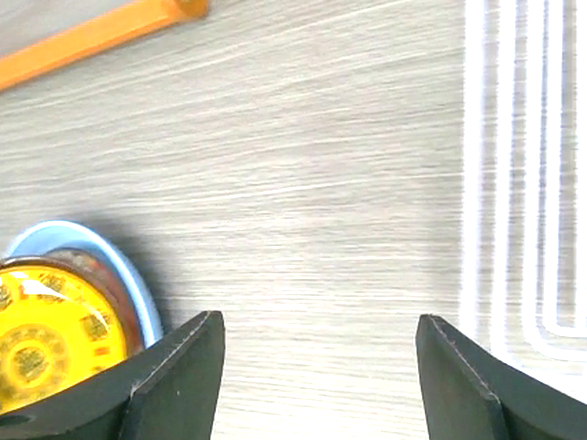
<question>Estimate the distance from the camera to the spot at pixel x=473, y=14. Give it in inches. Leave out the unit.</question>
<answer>11.0</answer>
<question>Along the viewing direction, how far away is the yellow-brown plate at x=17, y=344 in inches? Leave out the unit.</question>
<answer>14.8</answer>
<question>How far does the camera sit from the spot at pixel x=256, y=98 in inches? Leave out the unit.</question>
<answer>13.8</answer>
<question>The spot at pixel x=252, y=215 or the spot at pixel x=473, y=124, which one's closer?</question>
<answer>spot at pixel x=473, y=124</answer>
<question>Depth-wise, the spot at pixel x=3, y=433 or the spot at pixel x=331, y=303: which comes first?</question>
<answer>spot at pixel x=3, y=433</answer>
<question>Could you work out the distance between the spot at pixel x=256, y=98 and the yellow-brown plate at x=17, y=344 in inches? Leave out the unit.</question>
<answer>9.2</answer>
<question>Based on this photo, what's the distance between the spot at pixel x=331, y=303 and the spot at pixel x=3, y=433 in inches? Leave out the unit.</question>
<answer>10.1</answer>
